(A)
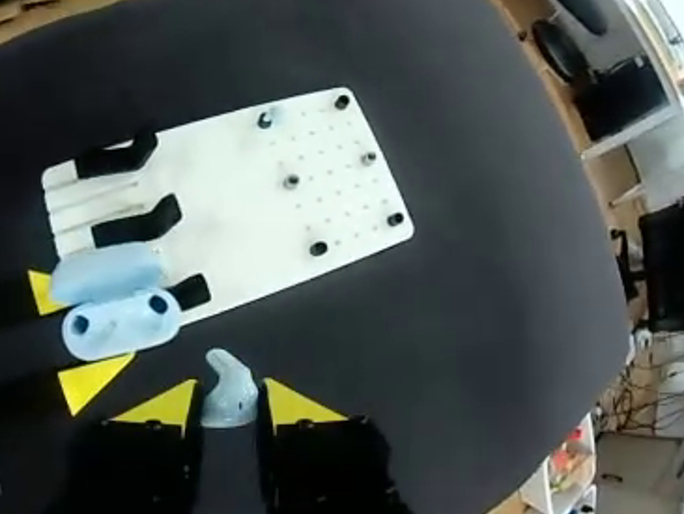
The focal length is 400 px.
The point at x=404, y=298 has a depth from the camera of 36 cm.
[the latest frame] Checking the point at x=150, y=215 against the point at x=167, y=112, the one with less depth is the point at x=150, y=215.
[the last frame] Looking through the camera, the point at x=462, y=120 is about 43 cm away.
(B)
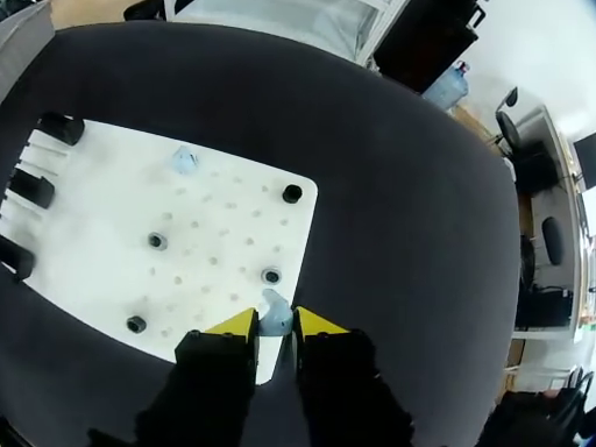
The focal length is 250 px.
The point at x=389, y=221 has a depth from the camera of 21 cm.
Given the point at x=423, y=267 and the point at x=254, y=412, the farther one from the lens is the point at x=423, y=267.
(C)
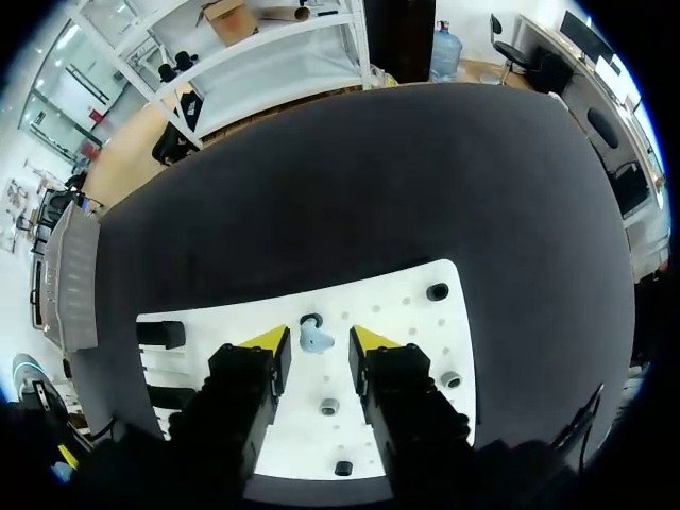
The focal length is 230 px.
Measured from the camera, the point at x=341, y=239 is 16 cm away.
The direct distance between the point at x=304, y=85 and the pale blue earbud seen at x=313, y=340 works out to 138 cm.
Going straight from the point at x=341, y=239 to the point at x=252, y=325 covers 9 cm.
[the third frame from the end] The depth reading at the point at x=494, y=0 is 177 cm.
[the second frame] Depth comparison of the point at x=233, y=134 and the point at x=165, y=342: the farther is the point at x=233, y=134.
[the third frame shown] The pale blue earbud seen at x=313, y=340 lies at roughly 10 cm from the camera.
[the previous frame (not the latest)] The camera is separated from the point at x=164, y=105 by 18 cm.
